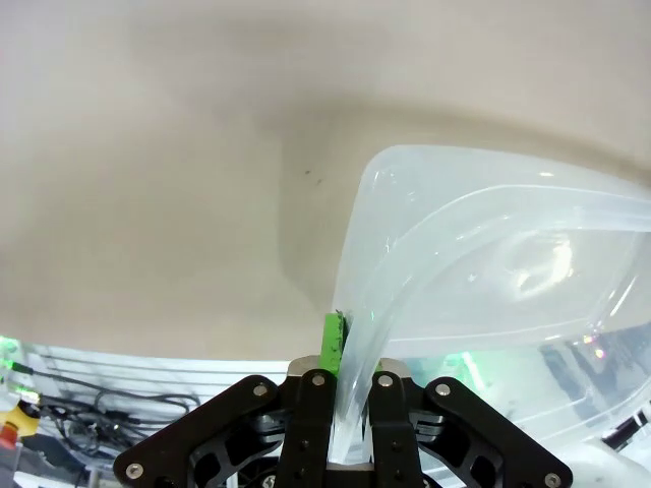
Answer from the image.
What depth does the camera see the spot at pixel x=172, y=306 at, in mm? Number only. 229
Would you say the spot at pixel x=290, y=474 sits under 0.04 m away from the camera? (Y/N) N
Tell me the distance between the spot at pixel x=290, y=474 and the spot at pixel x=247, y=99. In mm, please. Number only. 156
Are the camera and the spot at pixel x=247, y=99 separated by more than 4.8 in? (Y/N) Y
